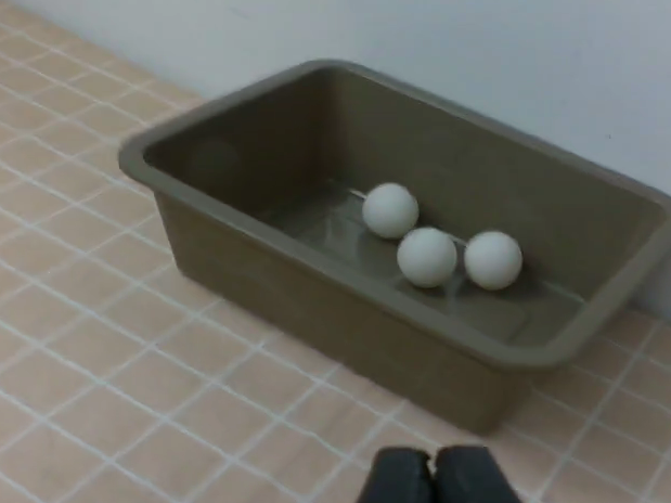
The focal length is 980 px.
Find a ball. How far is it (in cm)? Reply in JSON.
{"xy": [425, 248], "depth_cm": 64.3}
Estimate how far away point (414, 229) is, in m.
0.727
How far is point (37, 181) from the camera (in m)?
0.721
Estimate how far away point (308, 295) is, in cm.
56.3
